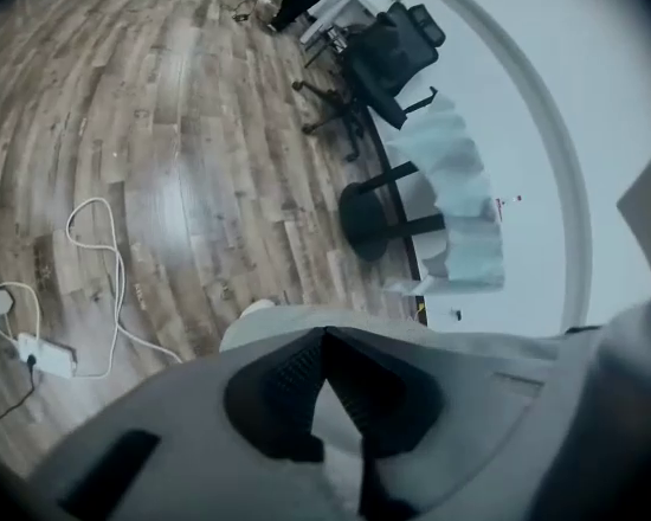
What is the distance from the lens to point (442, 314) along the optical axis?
1485mm

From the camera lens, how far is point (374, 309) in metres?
1.17

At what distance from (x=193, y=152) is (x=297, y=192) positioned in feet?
1.70

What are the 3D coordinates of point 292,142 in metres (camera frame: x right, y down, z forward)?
(-0.182, -0.668, 0.876)

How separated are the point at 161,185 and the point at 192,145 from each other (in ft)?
0.72

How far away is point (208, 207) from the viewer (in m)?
0.58

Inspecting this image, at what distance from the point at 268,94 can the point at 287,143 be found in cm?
39.2

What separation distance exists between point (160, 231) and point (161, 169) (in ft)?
0.80

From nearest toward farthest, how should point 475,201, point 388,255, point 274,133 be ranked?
1. point 475,201
2. point 274,133
3. point 388,255

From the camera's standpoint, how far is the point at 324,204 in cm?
98.3

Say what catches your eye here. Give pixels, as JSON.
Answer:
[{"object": "white cable", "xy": [117, 252]}]

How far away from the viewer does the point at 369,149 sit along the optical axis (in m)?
1.41

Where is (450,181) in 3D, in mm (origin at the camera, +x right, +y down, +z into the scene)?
(362, -218, 426)

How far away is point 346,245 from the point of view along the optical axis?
1056 mm

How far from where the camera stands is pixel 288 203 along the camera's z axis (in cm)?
82.2

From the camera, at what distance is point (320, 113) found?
1062 millimetres

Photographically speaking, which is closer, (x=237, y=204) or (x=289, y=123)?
(x=237, y=204)
